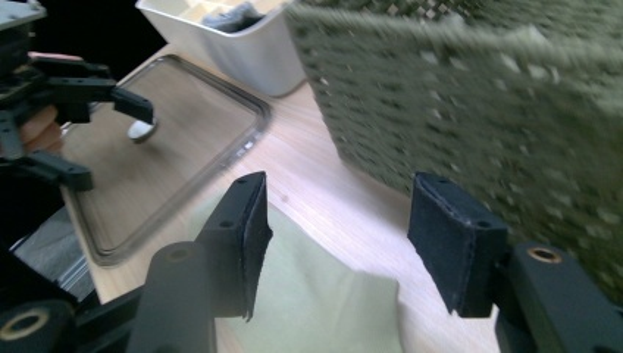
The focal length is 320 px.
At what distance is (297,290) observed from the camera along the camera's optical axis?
195 millimetres

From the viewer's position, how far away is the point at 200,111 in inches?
13.93

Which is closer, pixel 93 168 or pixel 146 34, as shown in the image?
pixel 93 168

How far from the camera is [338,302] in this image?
183mm

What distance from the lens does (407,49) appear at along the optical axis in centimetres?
12.0

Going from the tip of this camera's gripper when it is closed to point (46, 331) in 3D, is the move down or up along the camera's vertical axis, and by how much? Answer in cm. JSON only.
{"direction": "down", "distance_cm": 1.8}

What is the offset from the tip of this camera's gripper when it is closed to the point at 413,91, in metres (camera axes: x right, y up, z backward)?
(0.034, 0.042, -0.022)

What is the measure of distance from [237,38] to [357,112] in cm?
14.2

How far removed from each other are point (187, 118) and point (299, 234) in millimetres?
216

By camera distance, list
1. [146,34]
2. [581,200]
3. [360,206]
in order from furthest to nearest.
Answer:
[146,34] > [360,206] > [581,200]

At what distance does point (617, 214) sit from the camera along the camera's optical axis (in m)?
0.11

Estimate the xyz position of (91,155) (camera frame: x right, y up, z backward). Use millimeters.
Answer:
(-263, 24, -381)

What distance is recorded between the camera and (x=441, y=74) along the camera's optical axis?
117mm

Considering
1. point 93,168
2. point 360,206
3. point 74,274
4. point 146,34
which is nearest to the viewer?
point 360,206

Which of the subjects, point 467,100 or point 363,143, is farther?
point 363,143

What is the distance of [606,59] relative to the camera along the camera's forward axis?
7.9 centimetres

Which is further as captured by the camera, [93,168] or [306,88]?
[93,168]

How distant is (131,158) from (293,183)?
209 millimetres

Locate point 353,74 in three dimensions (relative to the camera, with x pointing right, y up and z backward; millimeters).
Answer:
(21, 49, -155)

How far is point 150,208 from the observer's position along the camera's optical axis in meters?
0.29

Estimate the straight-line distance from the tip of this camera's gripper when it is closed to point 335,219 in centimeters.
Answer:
10.6

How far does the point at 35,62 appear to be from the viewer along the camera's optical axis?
0.27m

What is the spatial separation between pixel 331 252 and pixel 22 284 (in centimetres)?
45.8

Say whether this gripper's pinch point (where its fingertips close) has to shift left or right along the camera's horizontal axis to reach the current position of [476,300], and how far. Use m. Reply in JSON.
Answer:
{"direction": "right", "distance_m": 0.032}

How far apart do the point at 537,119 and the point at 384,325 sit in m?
0.12

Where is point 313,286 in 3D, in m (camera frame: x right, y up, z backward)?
(0.002, -0.067, -0.193)

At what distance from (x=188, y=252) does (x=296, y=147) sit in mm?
206
